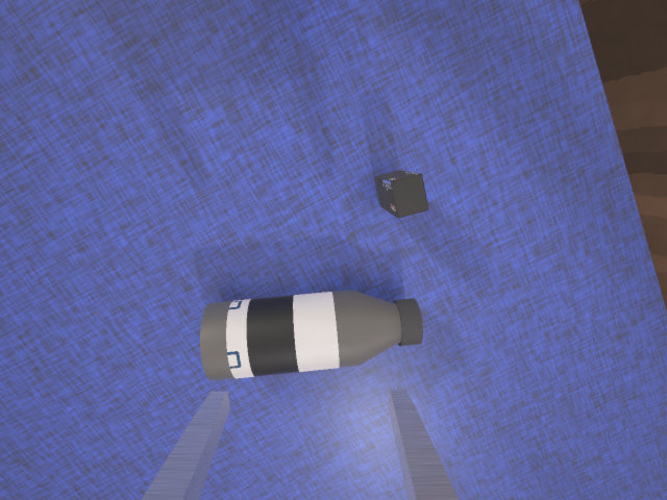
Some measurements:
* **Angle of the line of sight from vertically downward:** 15 degrees
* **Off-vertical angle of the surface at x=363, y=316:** 43 degrees
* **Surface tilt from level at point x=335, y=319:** 40 degrees
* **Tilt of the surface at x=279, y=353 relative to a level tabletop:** 0 degrees
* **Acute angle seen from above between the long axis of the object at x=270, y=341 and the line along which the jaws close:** 4 degrees
